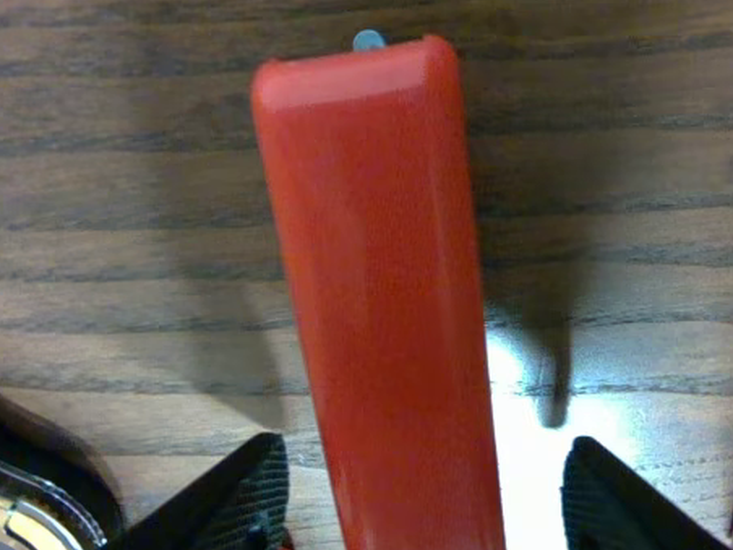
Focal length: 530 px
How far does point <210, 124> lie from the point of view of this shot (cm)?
8.4 centimetres
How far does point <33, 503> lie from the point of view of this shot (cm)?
10.5 centimetres
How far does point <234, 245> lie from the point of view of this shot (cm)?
9.2 centimetres
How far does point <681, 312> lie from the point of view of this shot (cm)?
8.7 centimetres
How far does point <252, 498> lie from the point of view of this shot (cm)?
8.1 centimetres
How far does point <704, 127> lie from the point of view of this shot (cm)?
7.6 centimetres
